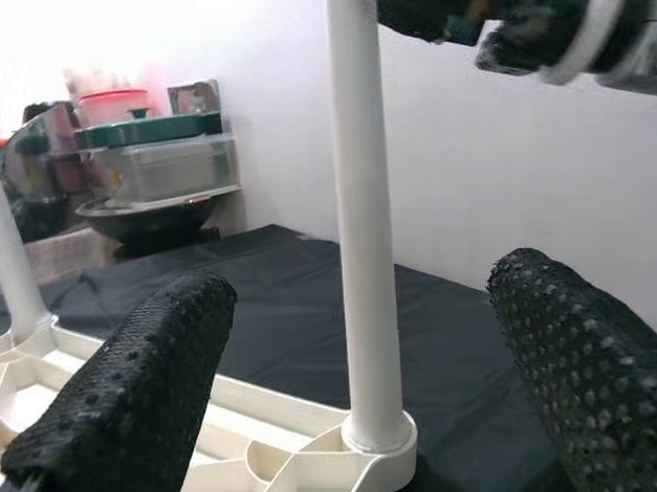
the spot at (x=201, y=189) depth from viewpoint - 1.14 m
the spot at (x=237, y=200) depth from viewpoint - 1.22 m
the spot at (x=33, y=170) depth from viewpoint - 1.22 m
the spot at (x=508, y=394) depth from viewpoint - 0.42 m
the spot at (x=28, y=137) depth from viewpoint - 1.21 m
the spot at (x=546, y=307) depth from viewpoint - 0.08 m
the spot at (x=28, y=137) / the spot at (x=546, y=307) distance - 1.48 m
